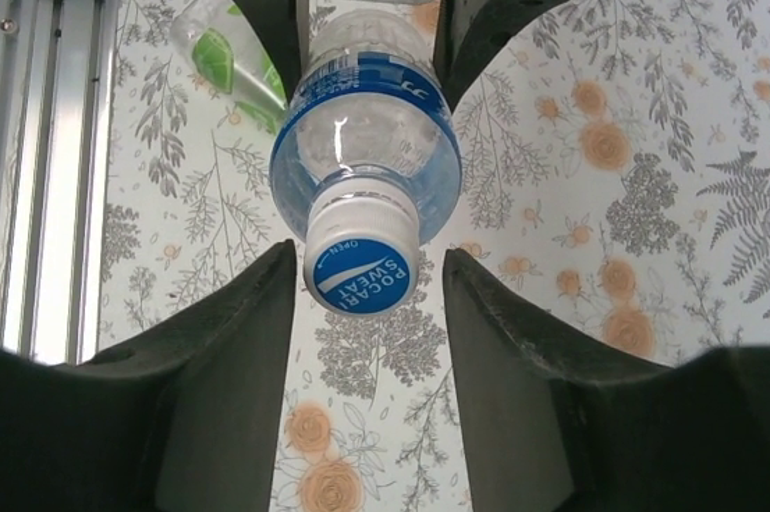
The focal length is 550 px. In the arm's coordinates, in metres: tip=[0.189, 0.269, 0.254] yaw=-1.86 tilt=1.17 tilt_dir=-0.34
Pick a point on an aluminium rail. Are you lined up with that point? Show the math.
Aluminium rail: pixel (25, 137)
Spot straight below the gripper: (369, 260)
Error right in the picture ≈ -0.221 m
Error up in the picture ≈ 0.122 m
Picture right, in the arm's axes = (cos(yaw), sin(yaw)) = (cos(-1.86), sin(-1.86)) = (-0.285, -0.958)
Picture up, in the arm's axes = (-sin(yaw), cos(yaw)) = (0.958, -0.285)
Move = error right × picture right + error up × picture up = -0.221 × (-0.285, -0.958) + 0.122 × (0.958, -0.285) = (0.180, 0.177) m
Target = tip + move = (0.189, 0.269) + (0.180, 0.177) = (0.369, 0.446) m
Distance to move = √(0.180² + 0.177²) = 0.252 m
Lined up (within 0.02 m)? 0.252 ≥ 0.02, so no
